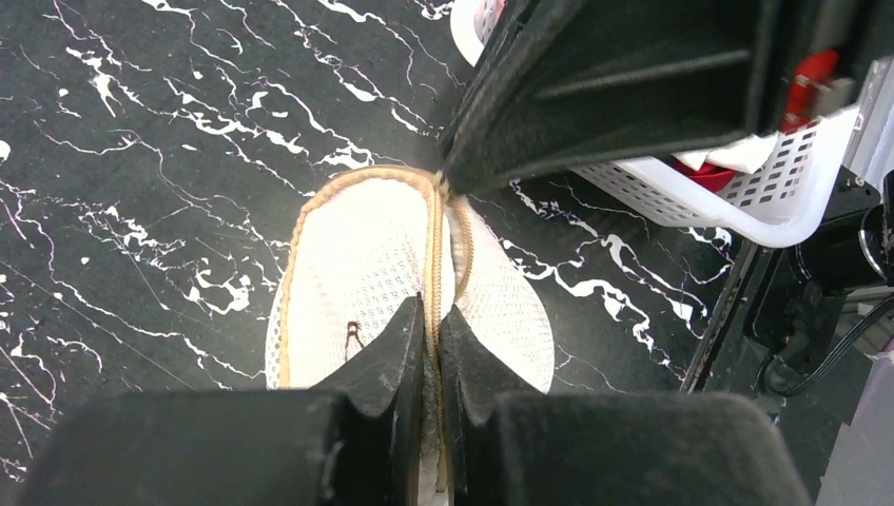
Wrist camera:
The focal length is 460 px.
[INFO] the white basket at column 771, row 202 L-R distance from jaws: right 0.226 metres
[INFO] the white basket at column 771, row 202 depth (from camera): 0.305 metres
